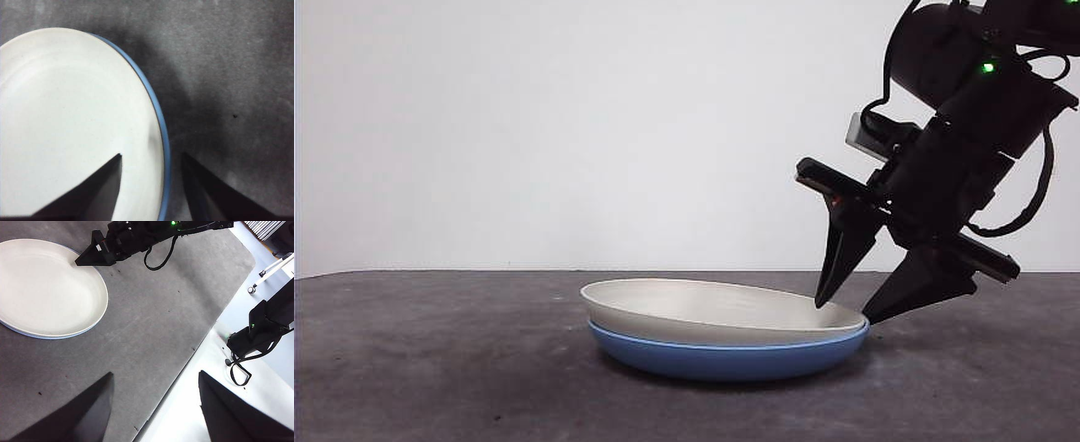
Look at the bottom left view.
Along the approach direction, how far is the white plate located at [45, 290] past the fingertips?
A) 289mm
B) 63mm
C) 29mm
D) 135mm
A
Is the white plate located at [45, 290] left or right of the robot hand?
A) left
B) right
A
